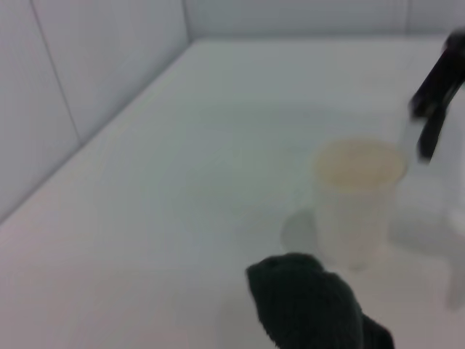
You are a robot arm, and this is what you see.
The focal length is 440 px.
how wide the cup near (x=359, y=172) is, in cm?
6 cm
